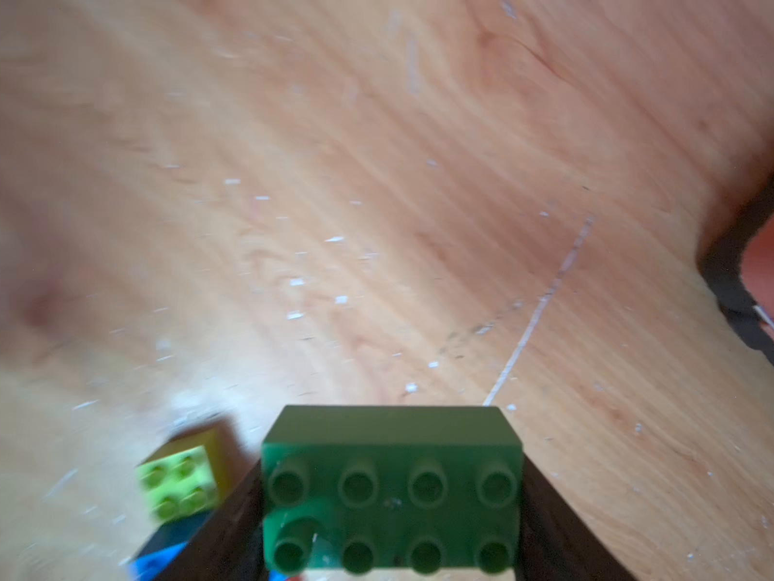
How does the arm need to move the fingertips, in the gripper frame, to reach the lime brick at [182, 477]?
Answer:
left 0.114 metres, down 0.075 metres and forward 0.049 metres
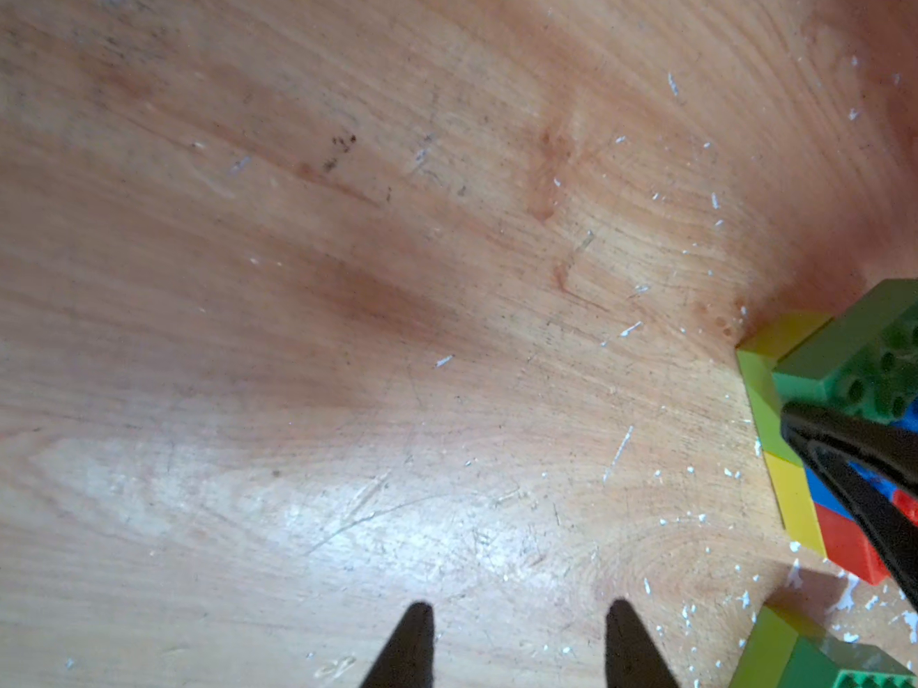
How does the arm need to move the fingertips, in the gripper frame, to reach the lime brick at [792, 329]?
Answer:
right 0.107 metres, up 0.016 metres and forward 0.106 metres
